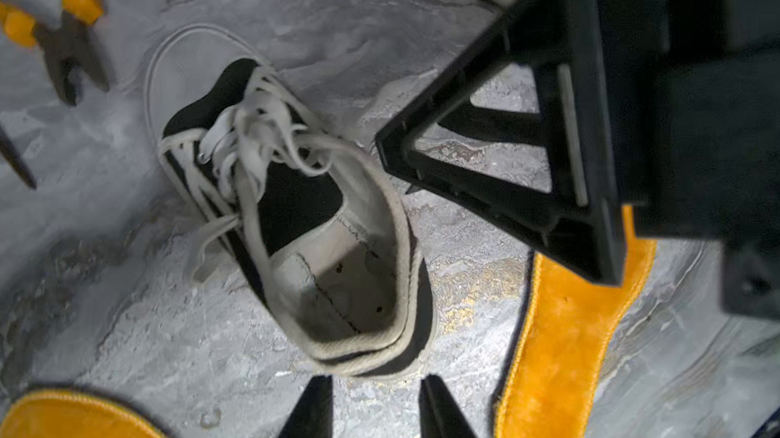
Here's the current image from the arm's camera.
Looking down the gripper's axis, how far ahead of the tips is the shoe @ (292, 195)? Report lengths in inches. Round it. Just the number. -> 5
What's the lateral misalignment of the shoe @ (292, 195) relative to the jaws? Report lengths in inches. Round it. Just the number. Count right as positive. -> -2
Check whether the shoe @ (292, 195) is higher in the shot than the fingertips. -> yes
